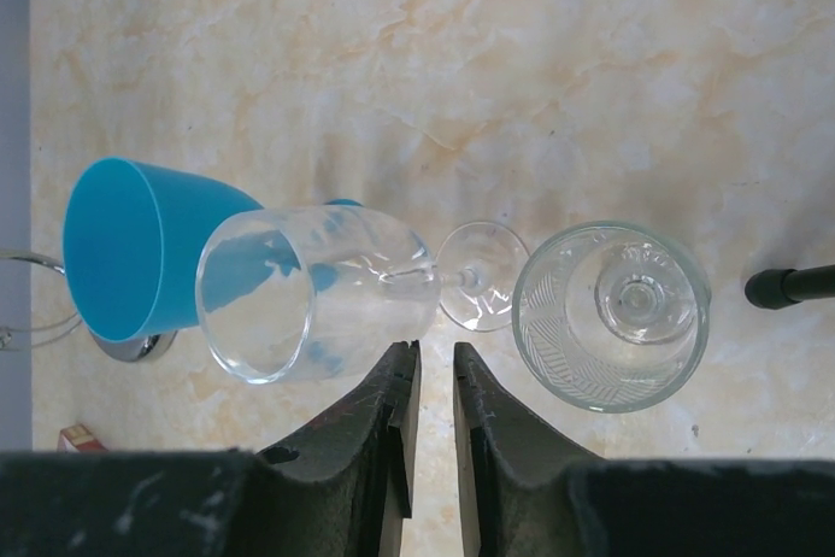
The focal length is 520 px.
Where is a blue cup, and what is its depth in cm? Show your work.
Location: (128, 221)
Edge pixels: (93, 332), (181, 172)
Span in the image = √((181 − 93)² + (332 − 172)²) = 183 px
True span ≈ 8.8 cm
Distance = focal length × true span / span in the image = 520 × 8.8 / 183 = 25.0 cm
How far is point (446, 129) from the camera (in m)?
0.336
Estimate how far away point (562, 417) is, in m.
0.308
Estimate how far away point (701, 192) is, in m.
0.266
